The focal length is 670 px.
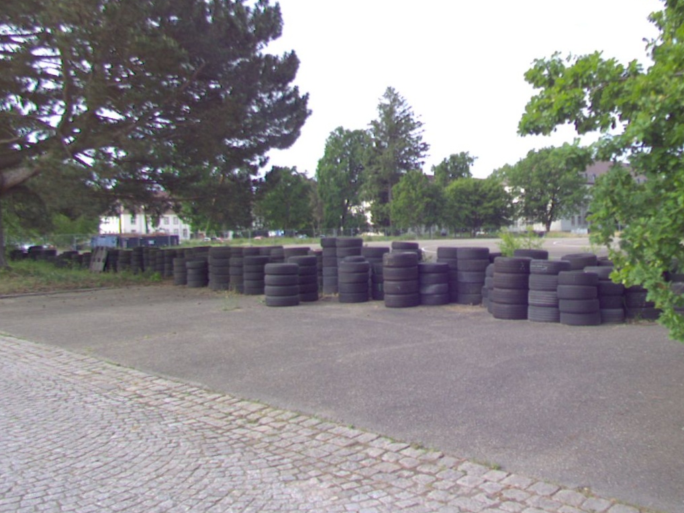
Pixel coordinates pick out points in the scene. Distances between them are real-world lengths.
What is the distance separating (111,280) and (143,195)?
355 centimetres

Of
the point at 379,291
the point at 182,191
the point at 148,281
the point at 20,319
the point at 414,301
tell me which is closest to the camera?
the point at 414,301

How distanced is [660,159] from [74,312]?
14.5 metres

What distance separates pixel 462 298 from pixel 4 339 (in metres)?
7.84

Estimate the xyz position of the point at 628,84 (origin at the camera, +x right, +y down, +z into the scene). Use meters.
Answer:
(2.36, -1.38, 5.21)

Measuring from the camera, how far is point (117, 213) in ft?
94.4

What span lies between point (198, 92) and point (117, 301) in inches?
348

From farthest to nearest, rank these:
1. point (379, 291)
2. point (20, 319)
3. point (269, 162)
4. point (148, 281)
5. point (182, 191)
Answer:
point (182, 191), point (148, 281), point (269, 162), point (20, 319), point (379, 291)

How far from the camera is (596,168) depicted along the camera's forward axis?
4078 millimetres

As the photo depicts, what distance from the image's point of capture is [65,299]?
20125 mm

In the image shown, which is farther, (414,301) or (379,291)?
(379,291)

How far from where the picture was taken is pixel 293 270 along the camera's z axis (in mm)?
13649

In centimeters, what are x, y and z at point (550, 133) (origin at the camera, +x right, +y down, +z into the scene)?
(178, -102, 551)

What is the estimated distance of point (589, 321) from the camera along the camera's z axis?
9.67 m

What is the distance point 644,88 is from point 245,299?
43.7ft

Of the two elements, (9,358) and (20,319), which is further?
(20,319)

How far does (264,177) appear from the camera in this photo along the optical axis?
24.6 m

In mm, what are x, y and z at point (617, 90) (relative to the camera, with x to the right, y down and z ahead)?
(2261, -1332, 5201)

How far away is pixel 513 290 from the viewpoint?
10.8 metres

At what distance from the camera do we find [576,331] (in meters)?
9.67

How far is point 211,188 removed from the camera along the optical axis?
28784mm

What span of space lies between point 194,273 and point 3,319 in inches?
238

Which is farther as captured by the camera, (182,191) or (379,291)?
(182,191)
